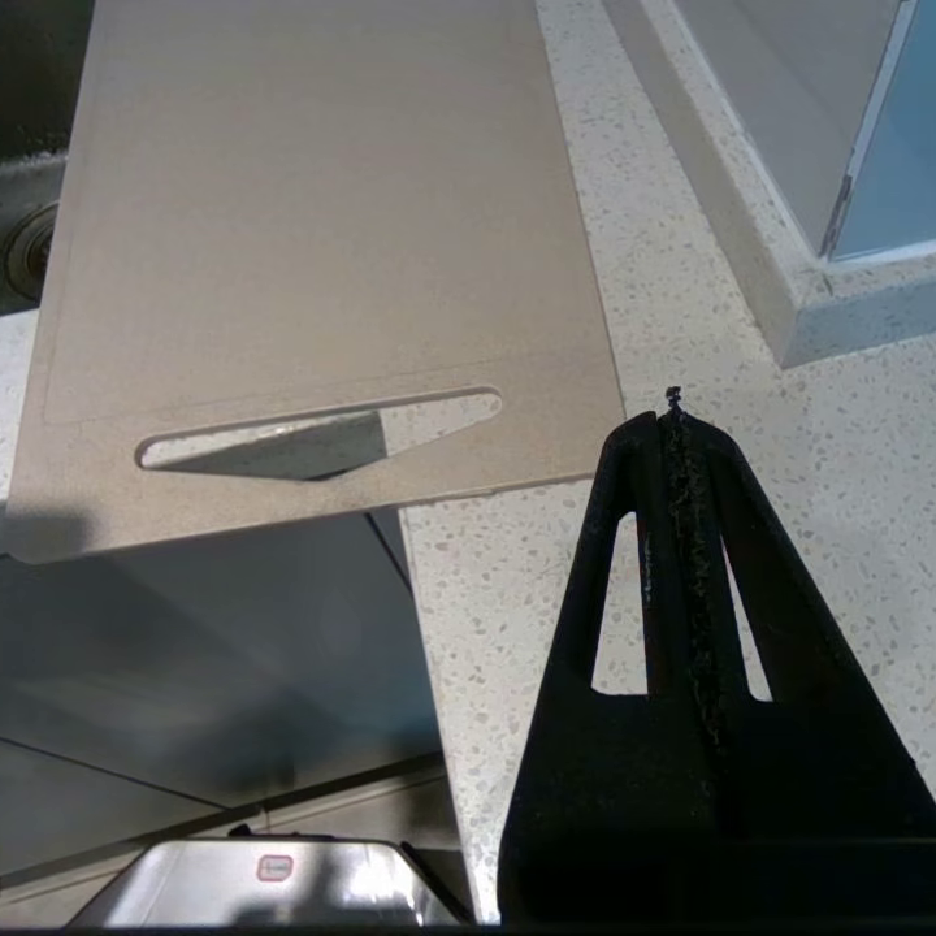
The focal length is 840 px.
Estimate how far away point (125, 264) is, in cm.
41.6
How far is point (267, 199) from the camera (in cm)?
43.2
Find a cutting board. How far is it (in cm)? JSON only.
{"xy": [321, 258], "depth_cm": 41.0}
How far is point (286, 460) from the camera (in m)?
0.366
